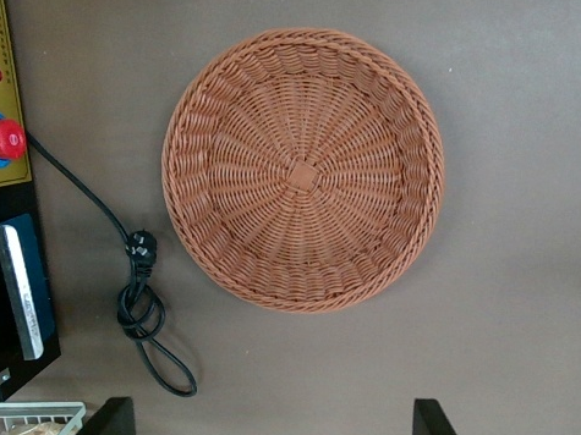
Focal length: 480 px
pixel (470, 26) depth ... 498 millimetres
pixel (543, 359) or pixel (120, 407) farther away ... pixel (543, 359)
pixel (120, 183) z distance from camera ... 573 millimetres
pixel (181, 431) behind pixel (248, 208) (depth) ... 87 millimetres
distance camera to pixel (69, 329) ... 620 millimetres
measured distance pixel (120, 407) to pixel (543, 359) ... 568 millimetres
